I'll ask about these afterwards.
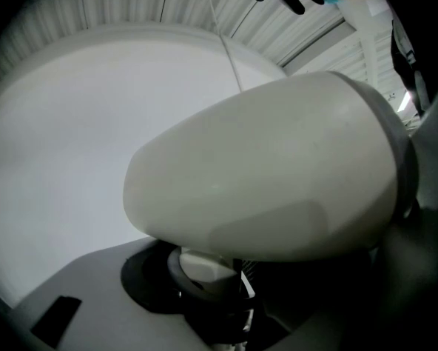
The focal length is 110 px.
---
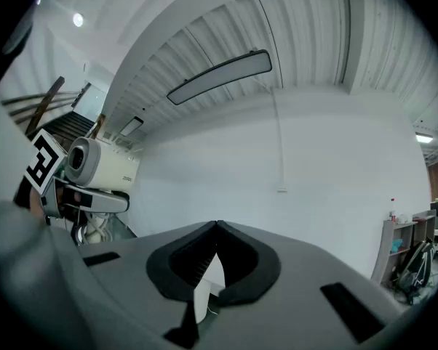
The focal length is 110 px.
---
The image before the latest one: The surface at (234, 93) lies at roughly 51.9 centimetres from the camera.
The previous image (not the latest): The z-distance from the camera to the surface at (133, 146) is 29.7 centimetres.
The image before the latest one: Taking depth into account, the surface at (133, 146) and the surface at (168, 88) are 28.2 centimetres apart.
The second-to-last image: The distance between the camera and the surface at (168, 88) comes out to 36.4 centimetres.
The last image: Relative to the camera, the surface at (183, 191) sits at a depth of 130.0 centimetres.
